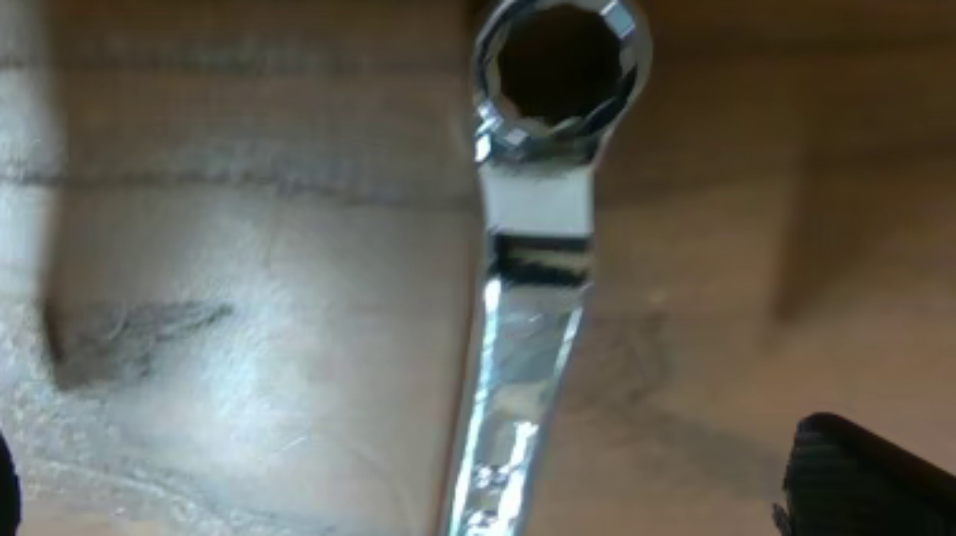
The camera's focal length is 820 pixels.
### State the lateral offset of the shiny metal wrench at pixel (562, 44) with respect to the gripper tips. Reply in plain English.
The side-to-side move that centers the gripper on the shiny metal wrench at pixel (562, 44) is 2.0 centimeters to the right.

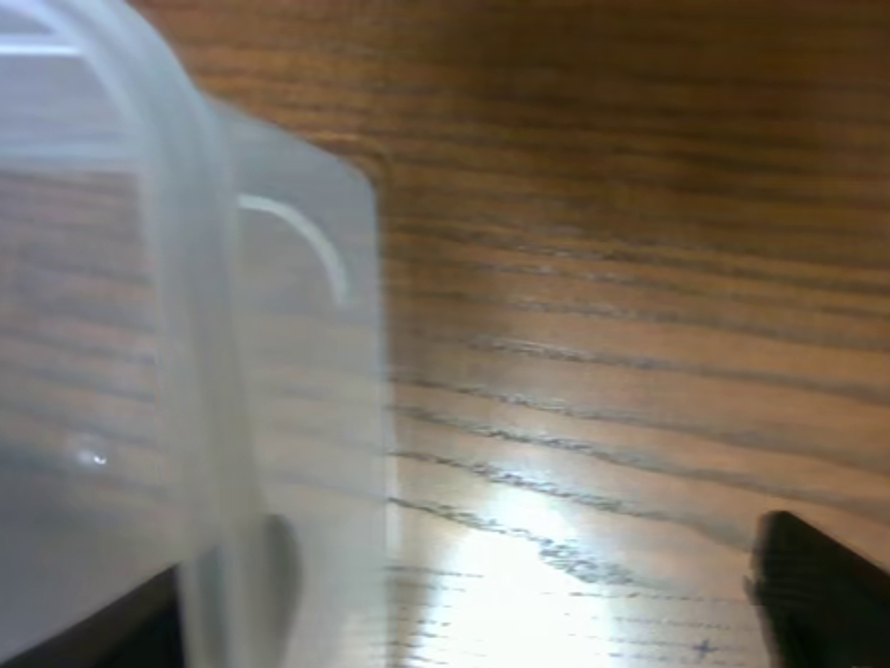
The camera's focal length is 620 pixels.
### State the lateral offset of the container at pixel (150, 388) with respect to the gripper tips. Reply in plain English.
The side-to-side move that centers the gripper on the container at pixel (150, 388) is 10.2 centimeters to the left.

